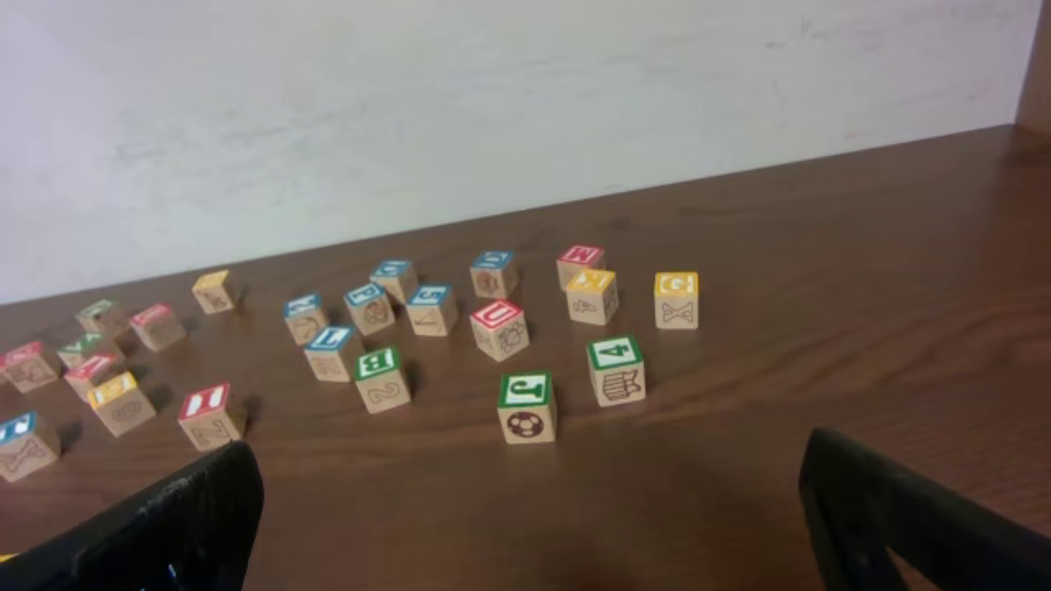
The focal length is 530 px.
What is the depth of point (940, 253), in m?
0.410
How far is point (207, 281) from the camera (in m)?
0.533
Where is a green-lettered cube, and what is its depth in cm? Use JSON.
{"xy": [527, 409], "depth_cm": 30.7}
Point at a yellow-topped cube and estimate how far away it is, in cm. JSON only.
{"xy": [593, 301], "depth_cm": 39.9}
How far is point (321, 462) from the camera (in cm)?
33.7
